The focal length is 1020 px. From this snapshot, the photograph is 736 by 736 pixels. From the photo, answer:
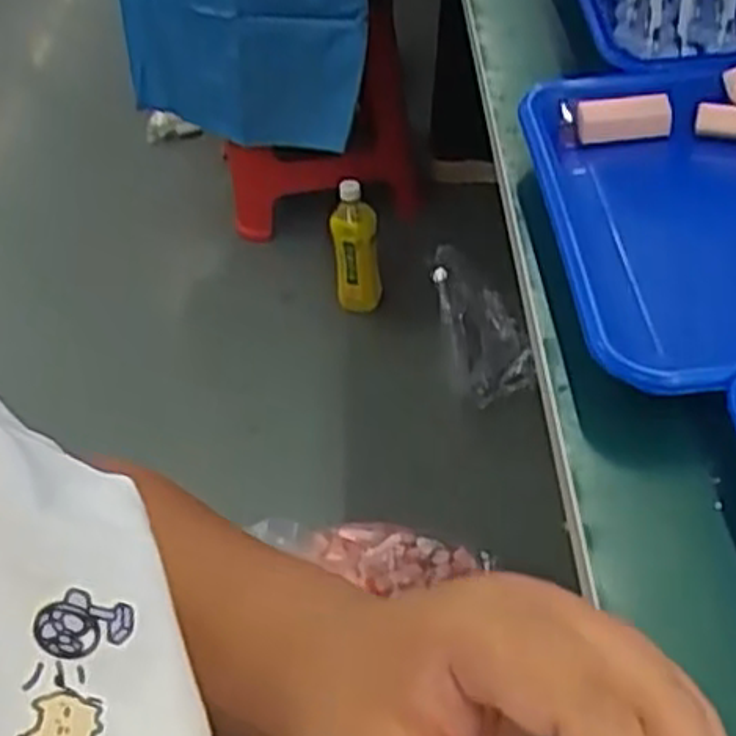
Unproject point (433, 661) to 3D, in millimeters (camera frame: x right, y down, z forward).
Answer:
(17, 77, 268)

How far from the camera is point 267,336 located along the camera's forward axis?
1.807 meters

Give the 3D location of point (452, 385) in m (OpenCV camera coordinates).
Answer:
(0.129, 0.026, 1.559)

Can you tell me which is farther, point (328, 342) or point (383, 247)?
point (328, 342)

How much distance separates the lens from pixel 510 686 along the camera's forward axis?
0.248 meters

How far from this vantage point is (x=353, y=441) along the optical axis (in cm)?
179.5

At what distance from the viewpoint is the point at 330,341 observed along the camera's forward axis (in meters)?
1.702

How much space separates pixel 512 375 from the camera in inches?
58.58

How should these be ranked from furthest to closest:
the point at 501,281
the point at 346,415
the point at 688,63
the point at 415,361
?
the point at 346,415 → the point at 415,361 → the point at 501,281 → the point at 688,63

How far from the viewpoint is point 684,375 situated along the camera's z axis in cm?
40.0

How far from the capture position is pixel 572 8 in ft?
2.215

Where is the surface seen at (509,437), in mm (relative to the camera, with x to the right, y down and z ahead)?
(218, 107, 1575)

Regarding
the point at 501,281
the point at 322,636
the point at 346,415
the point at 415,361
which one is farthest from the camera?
the point at 346,415

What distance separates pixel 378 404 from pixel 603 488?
130.0cm

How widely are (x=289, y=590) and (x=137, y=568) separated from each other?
0.066m

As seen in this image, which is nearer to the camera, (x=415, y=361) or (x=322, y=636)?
(x=322, y=636)

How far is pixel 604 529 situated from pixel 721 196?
26.2cm

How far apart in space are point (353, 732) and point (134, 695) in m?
0.063

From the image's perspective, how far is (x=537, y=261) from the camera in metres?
0.502

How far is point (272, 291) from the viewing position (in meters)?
1.739

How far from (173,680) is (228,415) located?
5.489ft

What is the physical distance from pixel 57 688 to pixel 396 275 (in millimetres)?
1249

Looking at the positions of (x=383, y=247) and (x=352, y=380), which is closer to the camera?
(x=383, y=247)
